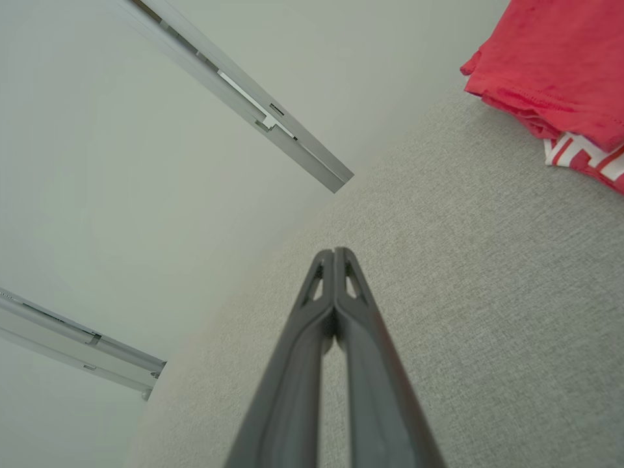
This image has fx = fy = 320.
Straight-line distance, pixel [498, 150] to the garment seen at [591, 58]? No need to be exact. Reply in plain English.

approx 8 cm

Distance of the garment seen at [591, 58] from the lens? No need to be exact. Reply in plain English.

Maybe 18 cm.

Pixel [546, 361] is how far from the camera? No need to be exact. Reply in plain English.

The camera is 15 cm from pixel [546, 361].

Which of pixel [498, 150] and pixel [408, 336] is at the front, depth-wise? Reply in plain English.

Closer: pixel [408, 336]

